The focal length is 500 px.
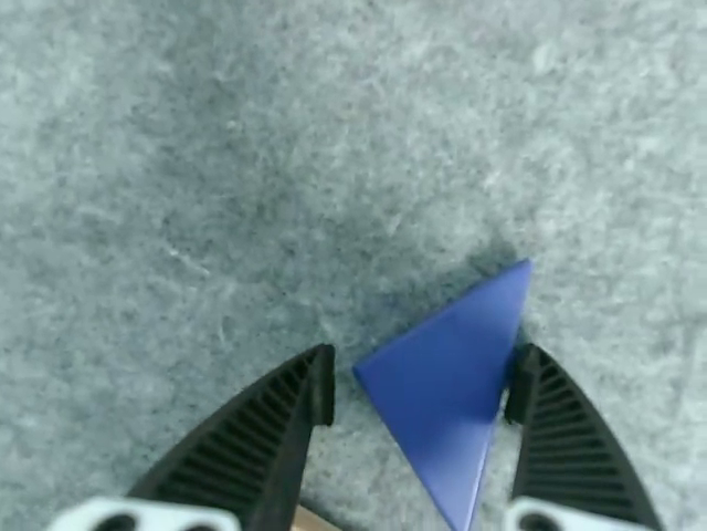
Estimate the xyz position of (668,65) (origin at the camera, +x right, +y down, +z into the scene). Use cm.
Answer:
(6.9, -4.6, 11.4)

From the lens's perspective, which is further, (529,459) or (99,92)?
(99,92)

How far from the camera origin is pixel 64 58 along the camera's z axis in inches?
5.07

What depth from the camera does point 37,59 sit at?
0.129 m

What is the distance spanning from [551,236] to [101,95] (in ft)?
0.387

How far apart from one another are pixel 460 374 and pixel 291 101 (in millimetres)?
77

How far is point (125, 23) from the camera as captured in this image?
12.7 centimetres

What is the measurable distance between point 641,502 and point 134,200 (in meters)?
0.125

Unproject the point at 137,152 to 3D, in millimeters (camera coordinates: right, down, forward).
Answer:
(-58, -29, 127)

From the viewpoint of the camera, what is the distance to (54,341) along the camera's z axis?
13.0 cm

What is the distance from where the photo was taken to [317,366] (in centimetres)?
10.8

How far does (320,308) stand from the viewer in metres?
0.123

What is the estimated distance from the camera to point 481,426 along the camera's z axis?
11.1 cm

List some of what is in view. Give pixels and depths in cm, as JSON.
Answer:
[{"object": "blue triangle", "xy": [447, 387], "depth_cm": 11.2}]

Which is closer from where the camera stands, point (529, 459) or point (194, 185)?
point (529, 459)

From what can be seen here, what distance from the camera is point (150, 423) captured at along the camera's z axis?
12.8 cm

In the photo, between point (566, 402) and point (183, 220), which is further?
point (183, 220)

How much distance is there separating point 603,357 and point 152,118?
125mm
